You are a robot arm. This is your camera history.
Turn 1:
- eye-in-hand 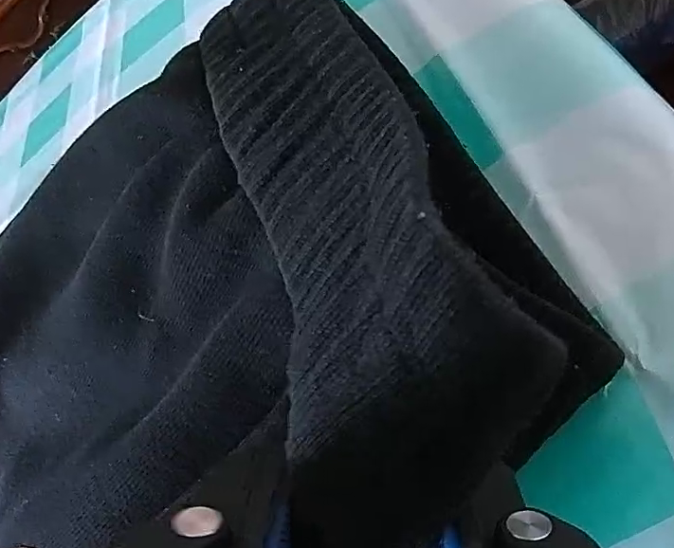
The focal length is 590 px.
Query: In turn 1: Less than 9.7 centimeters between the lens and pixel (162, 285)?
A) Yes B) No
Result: B
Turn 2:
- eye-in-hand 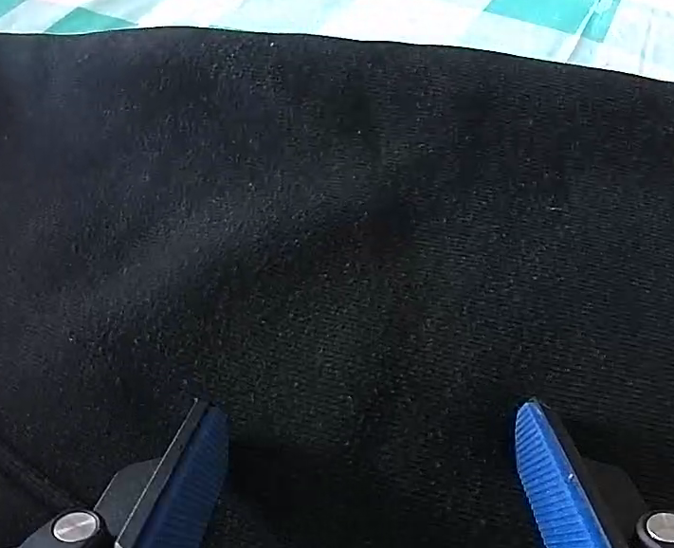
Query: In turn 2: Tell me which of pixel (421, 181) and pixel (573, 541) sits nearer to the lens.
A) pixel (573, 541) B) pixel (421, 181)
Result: A
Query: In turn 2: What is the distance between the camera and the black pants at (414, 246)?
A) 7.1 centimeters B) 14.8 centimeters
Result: B
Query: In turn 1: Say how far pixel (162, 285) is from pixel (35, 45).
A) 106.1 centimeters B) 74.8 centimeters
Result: A
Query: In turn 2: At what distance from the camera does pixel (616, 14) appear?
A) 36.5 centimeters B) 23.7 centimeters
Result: B
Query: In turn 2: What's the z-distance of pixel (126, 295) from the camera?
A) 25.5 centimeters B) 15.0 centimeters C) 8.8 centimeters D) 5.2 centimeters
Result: B
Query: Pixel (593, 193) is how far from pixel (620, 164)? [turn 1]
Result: 1.3 centimeters.
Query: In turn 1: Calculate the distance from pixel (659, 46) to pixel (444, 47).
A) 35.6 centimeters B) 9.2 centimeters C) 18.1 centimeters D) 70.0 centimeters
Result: D
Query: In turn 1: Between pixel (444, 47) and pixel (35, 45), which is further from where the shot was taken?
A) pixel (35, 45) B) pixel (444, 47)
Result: A
